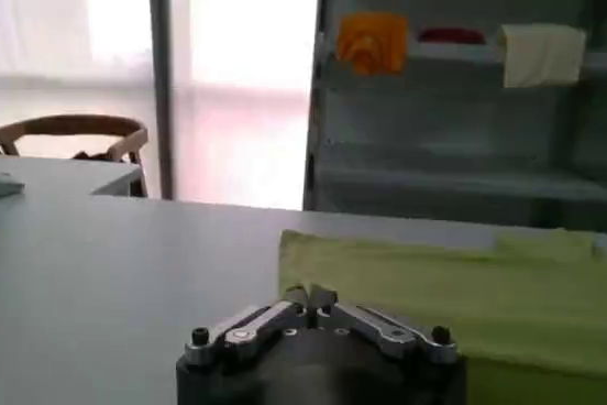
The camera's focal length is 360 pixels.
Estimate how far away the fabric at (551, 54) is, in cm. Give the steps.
Actual span ~ 19.5 cm
Edges: (506, 56), (583, 53)
Span in pixels = sqrt((583 - 506)**2 + (56 - 53)**2) = 77 px
Depth = focal length * actual span / span in pixels = 360 * 19.5 / 77 = 91.2 cm
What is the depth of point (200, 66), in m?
1.588
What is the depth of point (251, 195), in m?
1.741
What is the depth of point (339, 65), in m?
1.325
